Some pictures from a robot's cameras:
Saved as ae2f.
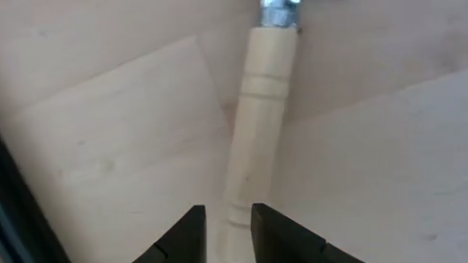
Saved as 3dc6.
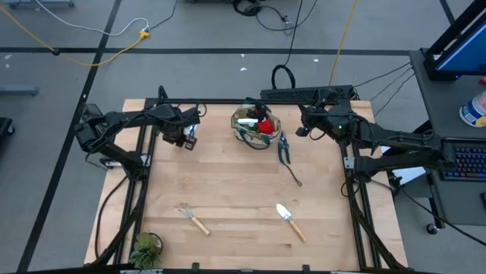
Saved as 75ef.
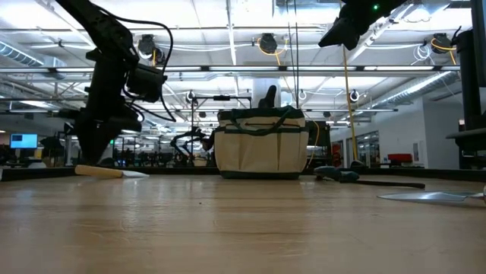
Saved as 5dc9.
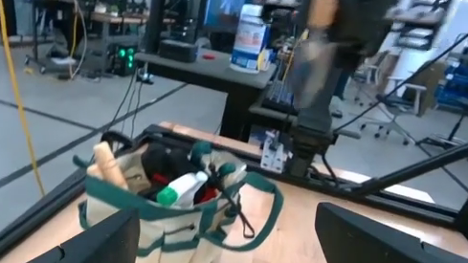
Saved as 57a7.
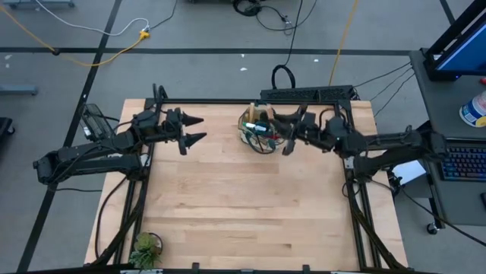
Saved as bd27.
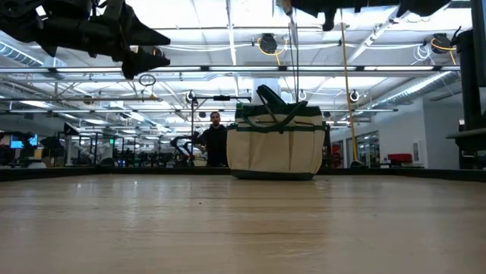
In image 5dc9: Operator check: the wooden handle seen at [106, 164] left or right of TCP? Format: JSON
{"value": "left"}
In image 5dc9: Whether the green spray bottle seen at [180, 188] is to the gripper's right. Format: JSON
{"value": false}
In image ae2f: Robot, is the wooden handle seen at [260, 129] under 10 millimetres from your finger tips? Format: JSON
{"value": false}
